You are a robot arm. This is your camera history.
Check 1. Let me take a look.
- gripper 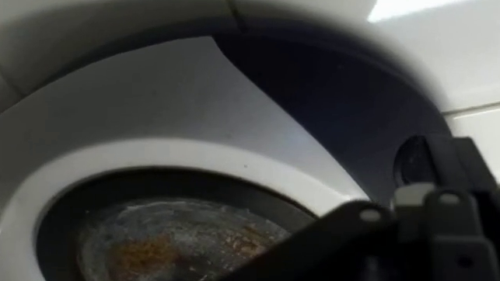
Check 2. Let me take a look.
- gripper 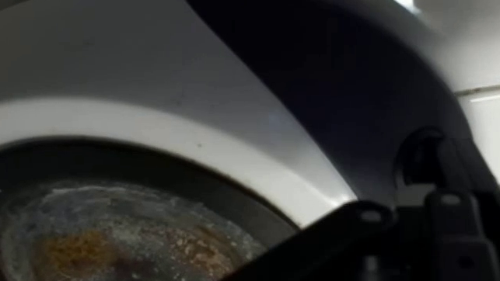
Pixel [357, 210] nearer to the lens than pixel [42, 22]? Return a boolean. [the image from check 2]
true
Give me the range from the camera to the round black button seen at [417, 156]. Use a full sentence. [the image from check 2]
The camera is separated from the round black button seen at [417, 156] by 6.2 inches.
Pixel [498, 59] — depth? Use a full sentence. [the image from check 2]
The range from the camera to pixel [498, 59] is 6.7 inches.
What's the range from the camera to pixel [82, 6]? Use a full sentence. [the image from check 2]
Judging by eye, pixel [82, 6] is 6.8 inches from the camera.
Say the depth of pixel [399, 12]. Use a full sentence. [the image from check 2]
In camera coordinates, pixel [399, 12] has a depth of 6.7 inches.
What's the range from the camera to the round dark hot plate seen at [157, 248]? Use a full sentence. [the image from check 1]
The round dark hot plate seen at [157, 248] appears at a camera distance of 9.6 inches.
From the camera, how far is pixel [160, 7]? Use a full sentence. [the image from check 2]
Pixel [160, 7] has a depth from the camera of 6.6 inches.
